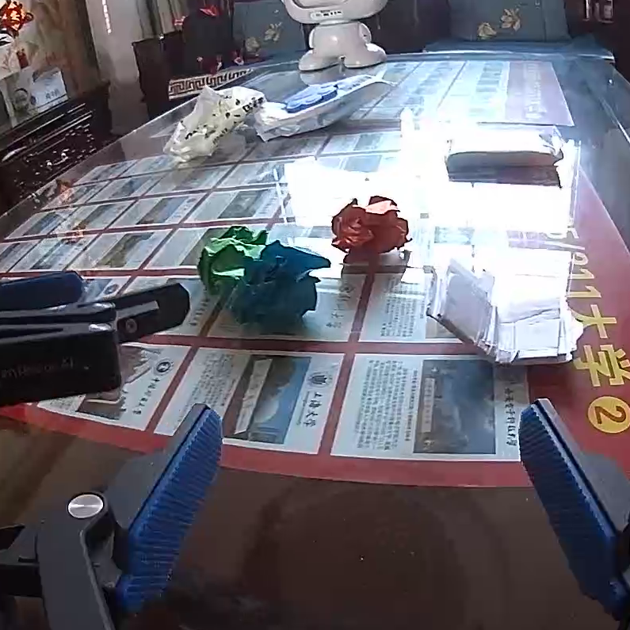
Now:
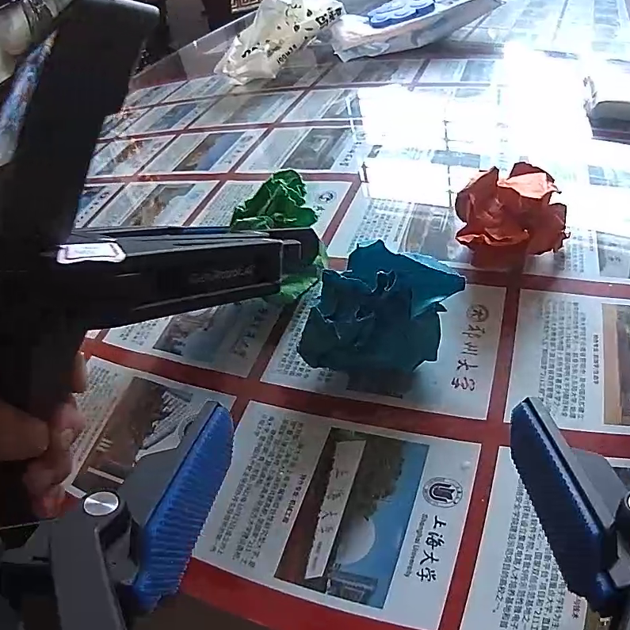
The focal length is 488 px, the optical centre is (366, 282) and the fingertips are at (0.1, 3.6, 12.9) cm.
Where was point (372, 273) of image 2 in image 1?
[272, 257]
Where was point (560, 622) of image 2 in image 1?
[397, 443]
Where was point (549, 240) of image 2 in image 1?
[393, 241]
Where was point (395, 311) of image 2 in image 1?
[286, 278]
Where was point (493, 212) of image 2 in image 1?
[354, 227]
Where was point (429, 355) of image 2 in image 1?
[310, 306]
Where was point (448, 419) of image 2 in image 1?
[323, 343]
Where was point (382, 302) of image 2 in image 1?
[278, 273]
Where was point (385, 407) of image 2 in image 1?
[284, 341]
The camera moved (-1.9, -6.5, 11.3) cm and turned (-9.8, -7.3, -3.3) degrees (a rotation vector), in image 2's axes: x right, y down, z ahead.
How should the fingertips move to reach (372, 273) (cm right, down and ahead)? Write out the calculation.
In image 1: (272, 257)
Lens distortion: small
Without the rotation = (272, 257) rotated by (9.8, 7.3, 3.3) degrees = (338, 169)
Shift in y = 169 - 273 = -104 px
Pixels from centre = 169 - 282 = -113 px
Depth = (focal length * move down - pixels from centre * move ahead) / shift = (488 * (-6.5) - (-113) * 11.3) / (-104) = (-3172 - (-1276.9)) / (-104) = -1895.1 / (-104) = 18.2 cm
Right of the camera = (x - centre x) * depth / focal length = (372 - 366) * 18.2 / 488 = 0.2 cm
Down from the camera = (y - centre y) * depth / focal length = (273 - 282) * 18.2 / 488 = -0.3 cm
Offset = (right, down, depth) - fingertips = (0.2, -0.3, 18.2) - (0.1, 3.6, 12.9) = (0.1, -3.9, 5.3) cm
Would the fingertips close on that exact spot? no
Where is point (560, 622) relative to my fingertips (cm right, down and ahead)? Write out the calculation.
In image 1: (397, 443)
Lens distortion: too large to triangulate
Depth: about 11.3 cm
Right of the camera: about 5.9 cm
Down from the camera: about 10.4 cm
Offset = (right, down, depth) - fingertips = (5.9, 10.4, 11.3) - (0.1, 3.6, 12.9) = (5.8, 6.8, -1.6) cm
Would the fingertips close on that exact spot? no
